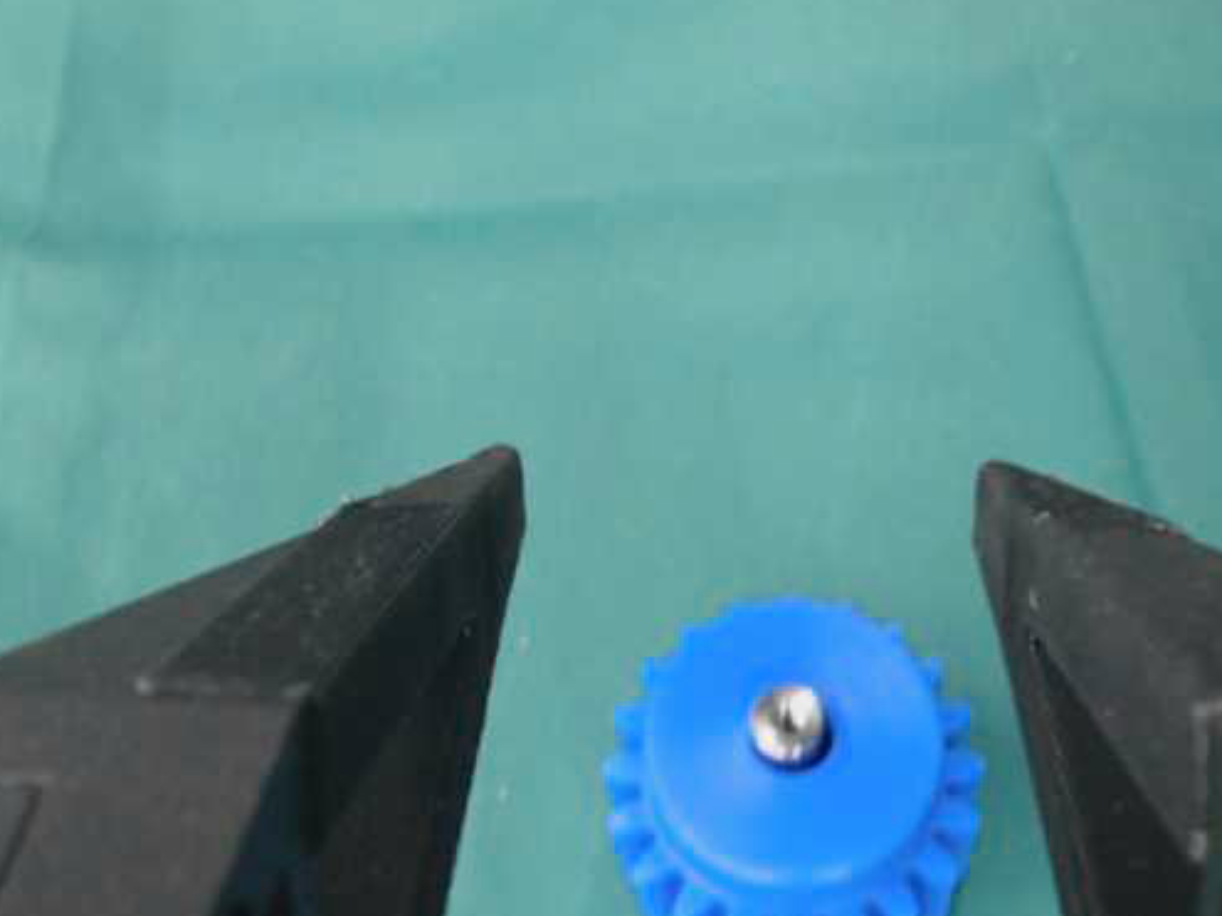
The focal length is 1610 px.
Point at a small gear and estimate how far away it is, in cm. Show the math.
Location: (791, 776)
Edge pixels: (606, 781), (978, 781)
Size in pixels = 978 - 606 = 372 px
True size ≈ 6.3 cm
Depth = focal length × true size / size in pixels = 1610 × 6.3 / 372 = 27.3 cm
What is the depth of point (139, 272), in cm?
36.7
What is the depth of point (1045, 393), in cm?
34.5
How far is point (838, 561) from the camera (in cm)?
32.5
